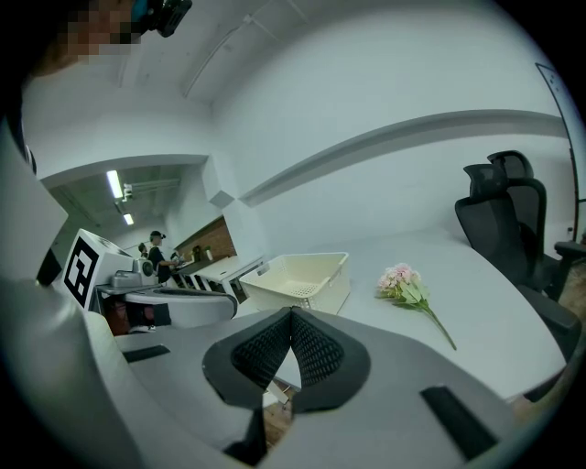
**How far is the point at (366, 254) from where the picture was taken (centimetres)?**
71.5

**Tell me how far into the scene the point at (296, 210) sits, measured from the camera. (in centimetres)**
141.2

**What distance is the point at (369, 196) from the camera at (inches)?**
39.8

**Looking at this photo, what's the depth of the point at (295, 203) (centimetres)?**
139.4

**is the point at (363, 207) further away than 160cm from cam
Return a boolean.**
false

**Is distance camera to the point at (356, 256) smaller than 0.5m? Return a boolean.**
false

